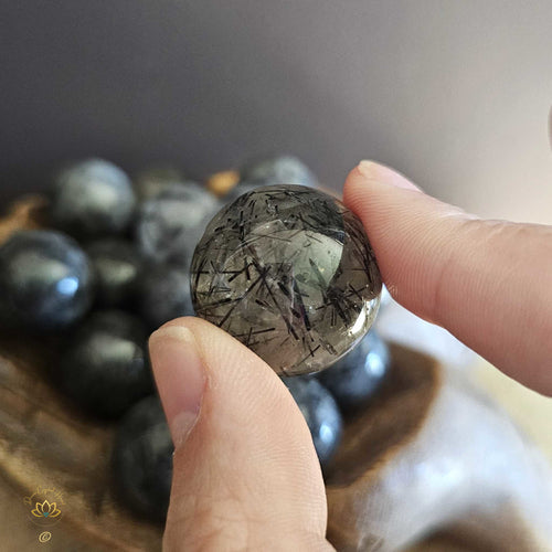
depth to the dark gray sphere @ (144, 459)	17.9 centimetres
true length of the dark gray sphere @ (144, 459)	2.4 centimetres
